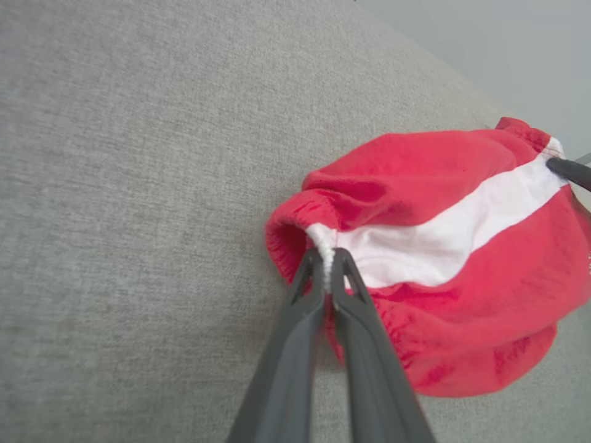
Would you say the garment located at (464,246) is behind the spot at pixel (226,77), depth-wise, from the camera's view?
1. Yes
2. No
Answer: 2. No
